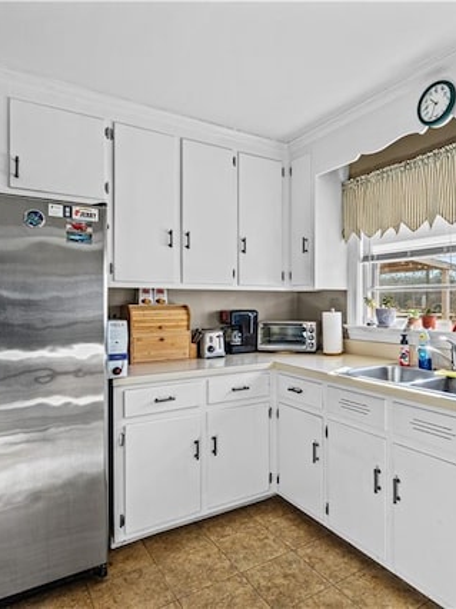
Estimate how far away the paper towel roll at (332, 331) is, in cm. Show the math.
Opposite edges: (332, 308), (333, 355)
Physical size: about 33.1 cm
Size in pixels = sqrt((333 - 332)^2 + (355 - 308)^2) = 47 px
Focal length: about 430 px
Distance from the camera = focal length * physical size / size in pixels = 430 * 33.1 / 47 = 302.8 cm
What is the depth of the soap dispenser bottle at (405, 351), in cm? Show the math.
Opposite edges: (405, 332), (403, 366)
Physical size: about 20.1 cm
Size in pixels = sqrt((405 - 403)^2 + (366 - 332)^2) = 34 px
Distance from the camera = focal length * physical size / size in pixels = 430 * 20.1 / 34 = 254.2 cm
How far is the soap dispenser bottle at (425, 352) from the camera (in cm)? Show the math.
Opposite edges: (424, 330), (425, 370)
Physical size: about 22.7 cm
Size in pixels = sqrt((425 - 424)^2 + (370 - 330)^2) = 40 px
Distance from the camera = focal length * physical size / size in pixels = 430 * 22.7 / 40 = 244.0 cm
